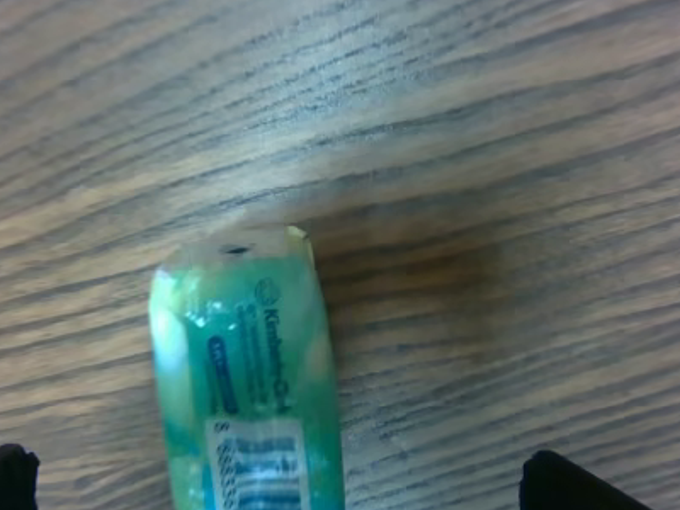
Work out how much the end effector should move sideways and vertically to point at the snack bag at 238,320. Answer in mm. left: 8 millimeters; up: 29 millimeters
